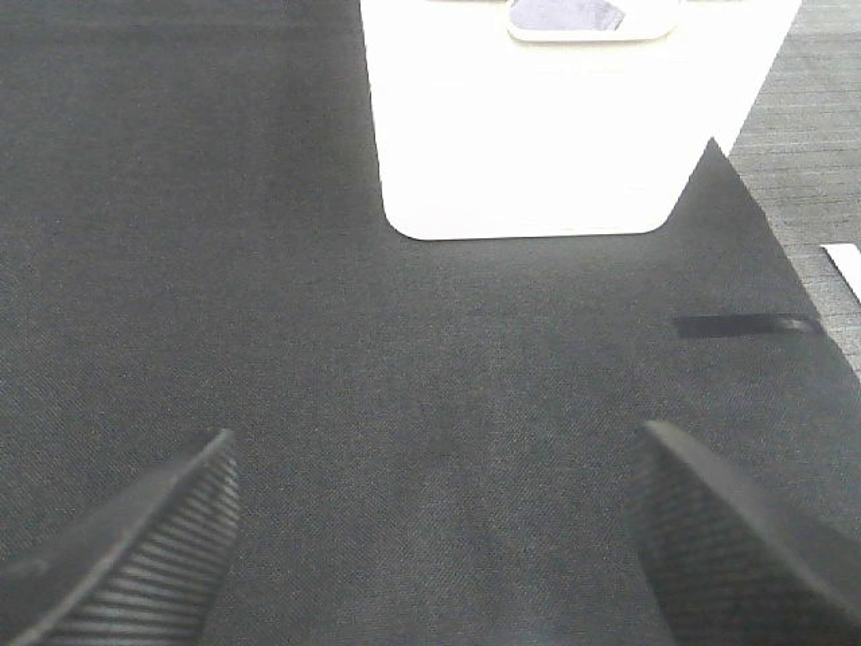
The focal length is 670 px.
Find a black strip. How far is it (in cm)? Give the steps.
Position in the image: (747, 325)
Edge pixels: (676, 327), (818, 322)
Size in pixels = sqrt((818 - 676)**2 + (327 - 322)**2) = 142 px
Physical size ~ 9.7 cm
Distance from the camera = focal length * physical size / size in pixels = 670 * 9.7 / 142 = 45.8 cm
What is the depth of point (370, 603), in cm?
33.2
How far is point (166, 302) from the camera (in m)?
0.444
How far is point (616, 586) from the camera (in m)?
0.343
